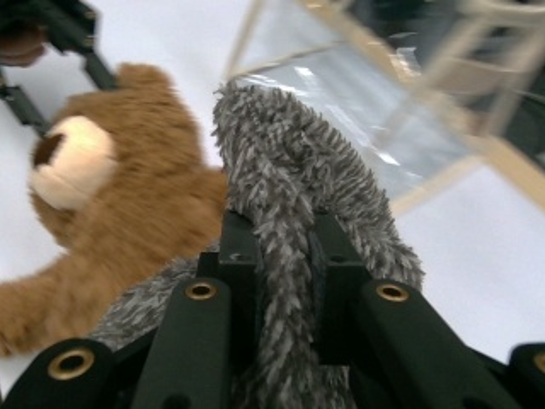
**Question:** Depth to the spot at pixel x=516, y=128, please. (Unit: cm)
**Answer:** 51.1 centimeters

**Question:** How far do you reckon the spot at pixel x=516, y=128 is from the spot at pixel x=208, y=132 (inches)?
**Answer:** 15.9 inches

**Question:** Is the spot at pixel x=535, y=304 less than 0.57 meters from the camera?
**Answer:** yep

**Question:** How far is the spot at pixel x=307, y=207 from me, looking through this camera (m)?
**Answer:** 0.094 meters

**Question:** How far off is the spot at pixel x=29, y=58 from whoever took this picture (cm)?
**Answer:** 29.3 centimeters

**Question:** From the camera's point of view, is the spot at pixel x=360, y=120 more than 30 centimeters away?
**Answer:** yep

